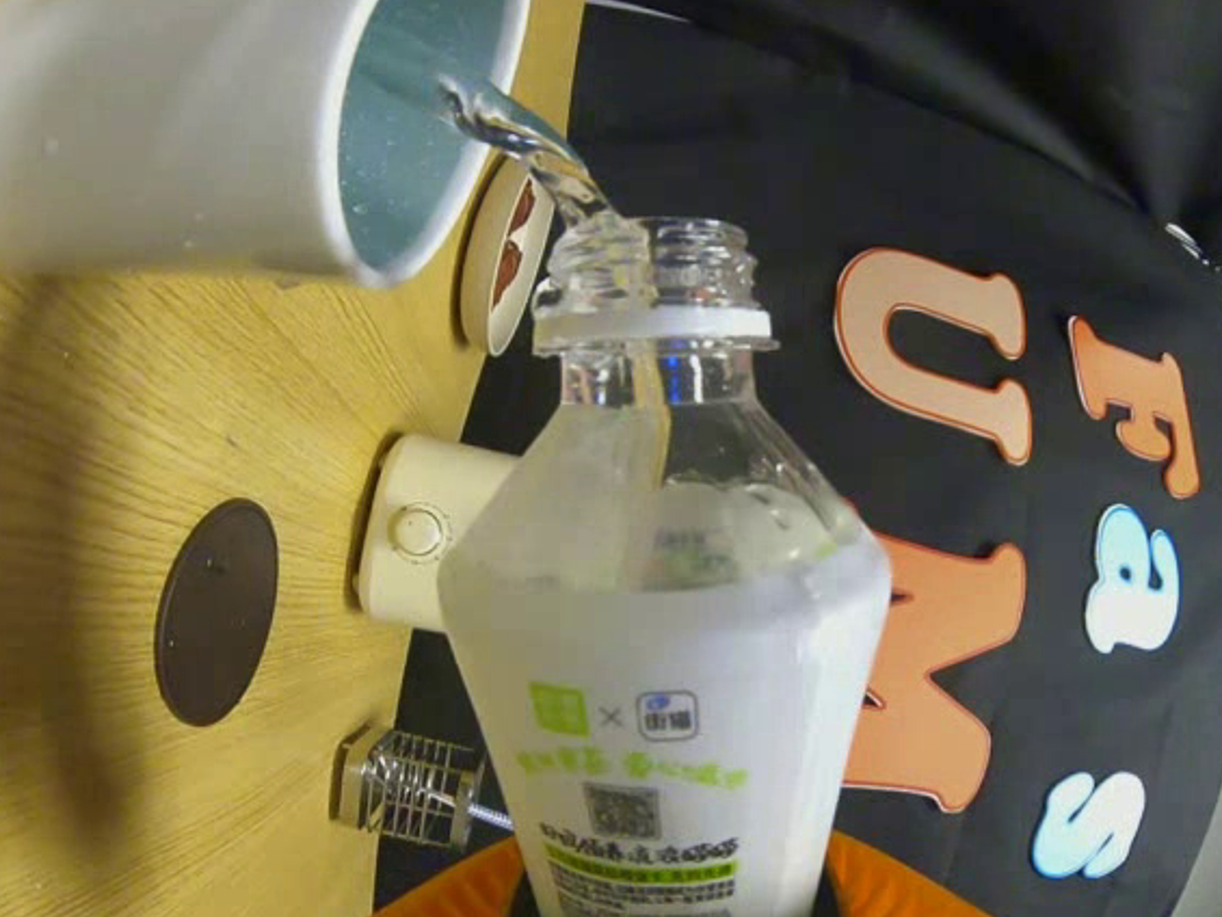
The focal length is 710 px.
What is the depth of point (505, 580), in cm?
7.6
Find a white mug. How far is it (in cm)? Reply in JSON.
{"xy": [245, 126], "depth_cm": 4.4}
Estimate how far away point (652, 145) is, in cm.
76.9
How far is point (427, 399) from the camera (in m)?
0.49
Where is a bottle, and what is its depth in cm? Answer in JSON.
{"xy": [669, 587], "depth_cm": 7.3}
